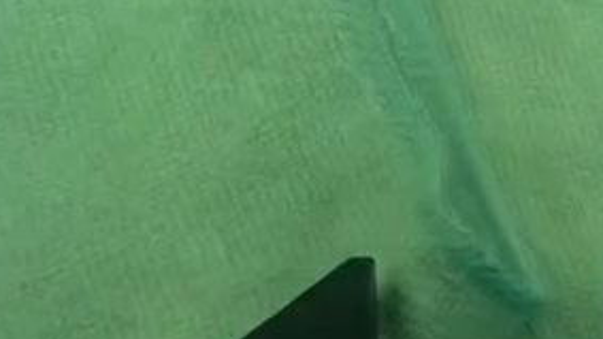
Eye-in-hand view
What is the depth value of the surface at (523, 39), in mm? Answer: It's 133 mm away.
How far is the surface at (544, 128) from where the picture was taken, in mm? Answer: It's roughly 127 mm from the lens.
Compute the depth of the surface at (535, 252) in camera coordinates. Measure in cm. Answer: Roughly 12.1 cm.
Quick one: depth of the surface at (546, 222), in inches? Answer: Depth: 4.8 in.
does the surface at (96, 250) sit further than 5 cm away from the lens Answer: Yes
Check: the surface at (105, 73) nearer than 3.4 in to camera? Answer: No
